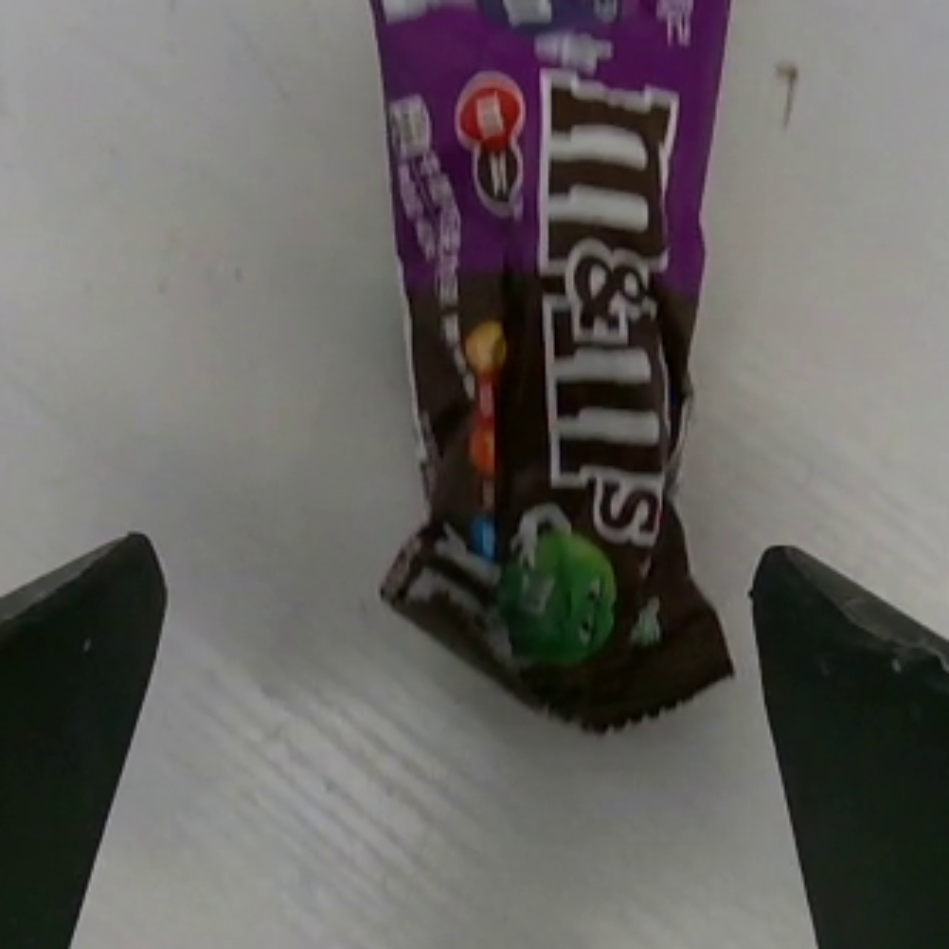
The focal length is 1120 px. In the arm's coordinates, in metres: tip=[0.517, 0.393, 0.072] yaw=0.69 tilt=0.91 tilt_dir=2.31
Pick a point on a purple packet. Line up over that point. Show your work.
Purple packet: at (546, 4)
Spot straight below the gripper: (472, 557)
Gap right in the picture: about 0.011 m
Gap up in the picture: about 0.084 m
Picture right, in the arm's axes = (cos(yaw), sin(yaw)) = (cos(0.69), sin(0.69)) = (0.771, 0.637)
Picture up, in the arm's axes = (-sin(yaw), cos(yaw)) = (-0.637, 0.771)
Move = gap right * picture right + gap up * picture up = 0.011 * (0.771, 0.637) + 0.084 * (-0.637, 0.771) = (-0.045, 0.072) m
New position = tip + move = (0.517, 0.393) + (-0.045, 0.072) = (0.472, 0.465) m
Length of the move = sqrt((-0.045)^2 + 0.072^2) = 0.085 m
Lined up to begin with (within 0.02 m)? 0.085 >= 0.02, so no
